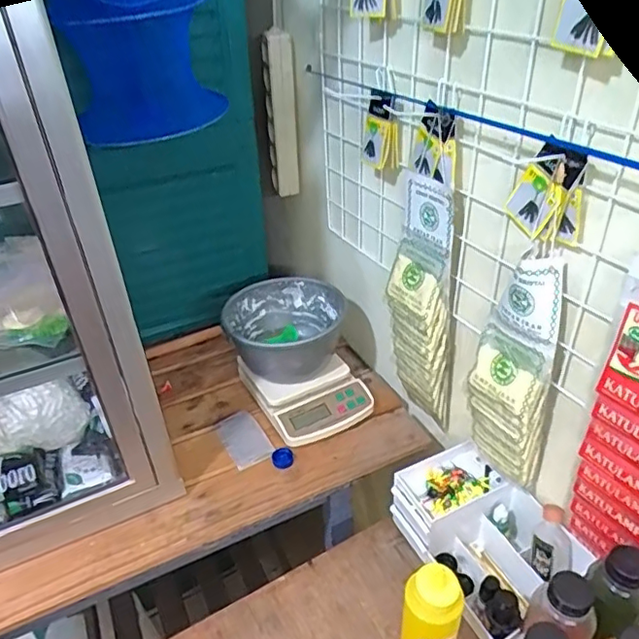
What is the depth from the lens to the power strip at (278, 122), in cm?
94.3
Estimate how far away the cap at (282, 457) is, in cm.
84.5
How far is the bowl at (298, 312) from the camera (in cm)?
96.1
